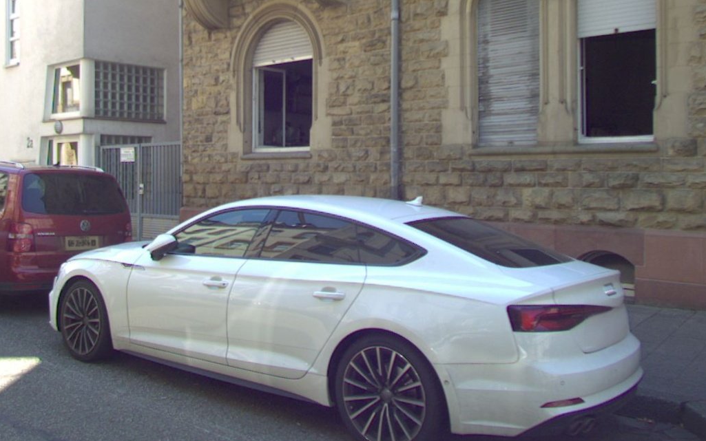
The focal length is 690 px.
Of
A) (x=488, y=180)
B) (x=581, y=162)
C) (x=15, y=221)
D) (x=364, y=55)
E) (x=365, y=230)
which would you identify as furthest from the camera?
(x=364, y=55)

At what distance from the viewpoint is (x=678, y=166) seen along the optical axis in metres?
7.34

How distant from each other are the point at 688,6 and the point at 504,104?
2155 millimetres

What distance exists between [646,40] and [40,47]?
1220cm

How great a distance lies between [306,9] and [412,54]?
1.99m

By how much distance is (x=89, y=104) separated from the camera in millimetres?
13635

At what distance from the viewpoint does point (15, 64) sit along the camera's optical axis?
1518 centimetres

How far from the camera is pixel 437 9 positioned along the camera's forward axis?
343 inches

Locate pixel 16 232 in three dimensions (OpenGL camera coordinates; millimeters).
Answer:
(-3456, -135, -6736)

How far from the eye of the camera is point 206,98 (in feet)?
37.3

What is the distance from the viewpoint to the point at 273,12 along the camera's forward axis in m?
10.4

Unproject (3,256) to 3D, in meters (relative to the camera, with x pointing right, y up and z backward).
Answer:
(-3.56, -0.38, -6.70)

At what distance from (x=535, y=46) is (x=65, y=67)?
10.3 metres

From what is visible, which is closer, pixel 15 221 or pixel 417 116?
pixel 15 221

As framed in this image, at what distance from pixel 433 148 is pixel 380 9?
79.7 inches

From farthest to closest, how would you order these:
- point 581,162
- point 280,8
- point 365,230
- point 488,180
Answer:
point 280,8
point 488,180
point 581,162
point 365,230

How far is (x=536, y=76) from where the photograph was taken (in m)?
8.26

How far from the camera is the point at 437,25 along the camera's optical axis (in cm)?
877

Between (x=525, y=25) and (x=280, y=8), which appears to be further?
(x=280, y=8)

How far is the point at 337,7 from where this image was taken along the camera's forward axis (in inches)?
379

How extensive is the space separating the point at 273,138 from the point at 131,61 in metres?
4.09

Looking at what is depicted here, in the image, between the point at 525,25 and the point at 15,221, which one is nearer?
the point at 15,221

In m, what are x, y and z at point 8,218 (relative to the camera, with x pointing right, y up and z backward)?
(-3.55, 0.00, -6.75)
